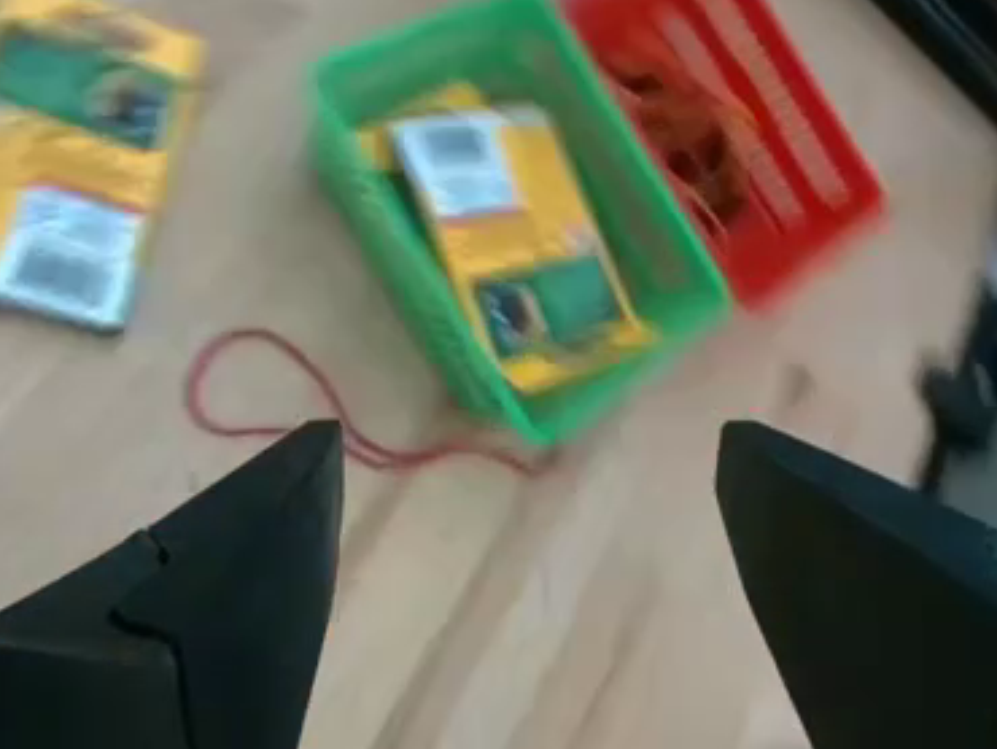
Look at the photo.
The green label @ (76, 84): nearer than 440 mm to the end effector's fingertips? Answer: Yes.
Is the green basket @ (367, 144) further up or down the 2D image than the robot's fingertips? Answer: Up.
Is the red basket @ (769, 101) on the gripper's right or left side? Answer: right
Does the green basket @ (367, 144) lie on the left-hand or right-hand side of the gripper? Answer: left
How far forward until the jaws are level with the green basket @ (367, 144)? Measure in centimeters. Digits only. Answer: 22.8
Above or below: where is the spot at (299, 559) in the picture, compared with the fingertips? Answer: Below.
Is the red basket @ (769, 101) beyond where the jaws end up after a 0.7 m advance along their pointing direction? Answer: No.
